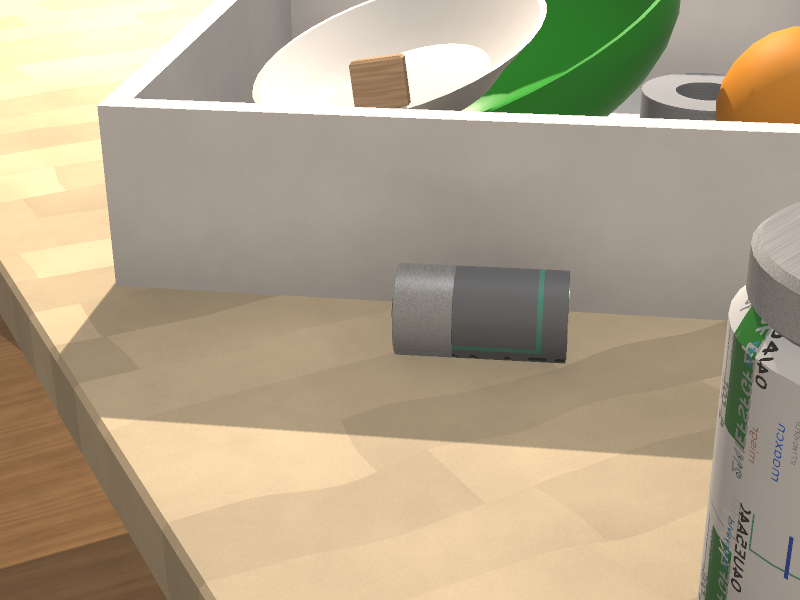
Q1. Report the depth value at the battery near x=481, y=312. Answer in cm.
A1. It's about 47.3cm away.

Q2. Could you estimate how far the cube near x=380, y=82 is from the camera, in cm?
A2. Roughly 58.3cm.

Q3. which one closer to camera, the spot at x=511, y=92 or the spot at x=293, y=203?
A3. The spot at x=293, y=203 is closest.

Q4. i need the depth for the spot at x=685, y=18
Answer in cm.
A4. 76.1cm from the camera.

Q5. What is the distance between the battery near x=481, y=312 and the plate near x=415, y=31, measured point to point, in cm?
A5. About 25.4cm.

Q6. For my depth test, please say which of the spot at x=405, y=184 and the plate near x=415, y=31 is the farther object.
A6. The plate near x=415, y=31.

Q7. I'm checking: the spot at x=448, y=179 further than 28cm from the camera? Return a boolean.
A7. True

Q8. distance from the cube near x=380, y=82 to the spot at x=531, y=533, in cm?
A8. Best guess: 24.9cm.

